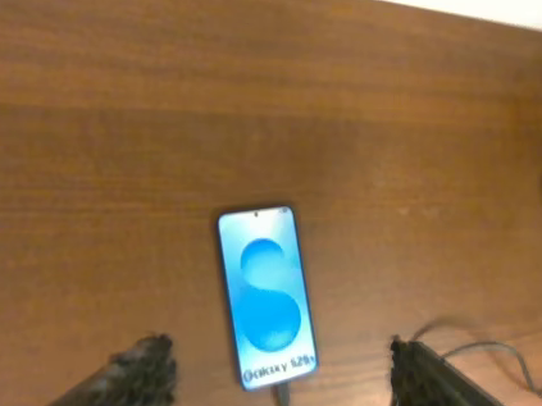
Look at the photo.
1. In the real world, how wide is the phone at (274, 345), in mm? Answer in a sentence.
The phone at (274, 345) measures 72 millimetres across.
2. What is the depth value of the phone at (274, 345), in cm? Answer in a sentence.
The range from the camera to the phone at (274, 345) is 37.7 centimetres.
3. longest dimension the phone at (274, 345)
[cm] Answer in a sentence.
Judging from the image, the phone at (274, 345) is about 15.8 centimetres long.
